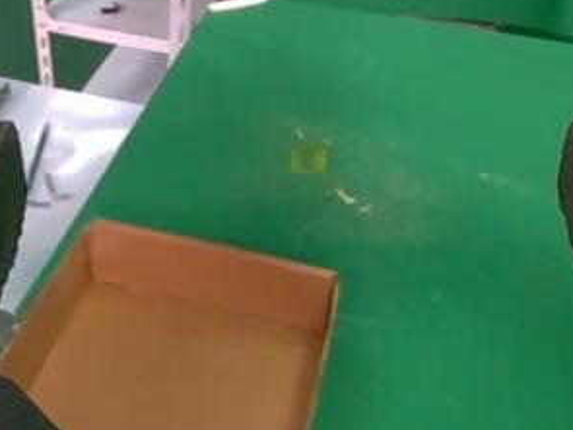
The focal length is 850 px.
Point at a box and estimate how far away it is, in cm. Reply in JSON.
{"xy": [164, 357], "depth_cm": 56.2}
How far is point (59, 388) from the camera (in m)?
0.54
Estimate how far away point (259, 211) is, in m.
0.69
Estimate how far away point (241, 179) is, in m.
0.72
